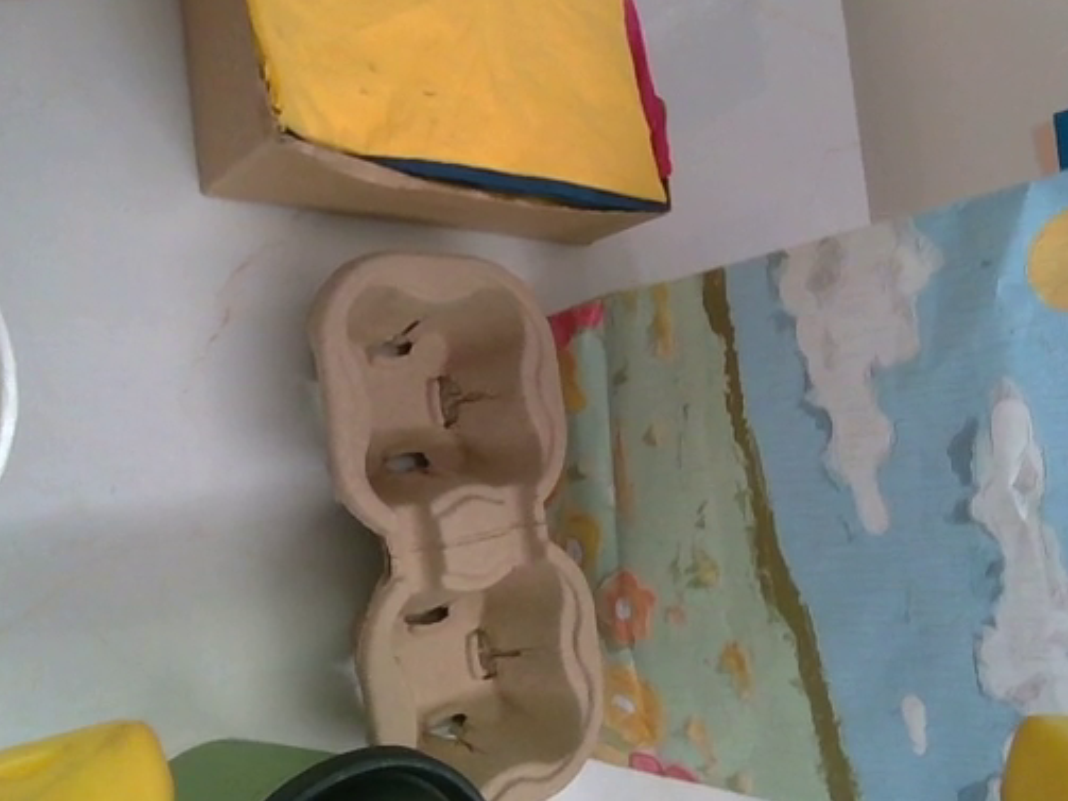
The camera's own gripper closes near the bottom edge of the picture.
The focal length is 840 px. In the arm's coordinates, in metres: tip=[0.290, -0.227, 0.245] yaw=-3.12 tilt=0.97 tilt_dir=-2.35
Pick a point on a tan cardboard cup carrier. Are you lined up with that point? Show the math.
Tan cardboard cup carrier: at (434, 347)
Going straight down, the gripper lands at: (40, 658)
Gap right in the image ~ 0.133 m
Gap up in the image ~ 0.120 m
Image right, in the arm's axes = (cos(yaw), sin(yaw)) = (cos(-3.12), sin(-3.12)) = (-1.000, -0.022)
Image up, in the arm's axes = (-sin(yaw), cos(yaw)) = (0.022, -1.000)
Move = gap right * image right + gap up * image up = 0.133 * (-1.000, -0.022) + 0.120 * (0.022, -1.000) = (-0.130, -0.123) m
Goal = tip + move = (0.290, -0.227) + (-0.130, -0.123) = (0.160, -0.350) m
Distance to move = sqrt((-0.130)**2 + (-0.123)**2) = 0.179 m
Lined up (within 0.02 m)? 0.179 >= 0.02, so no
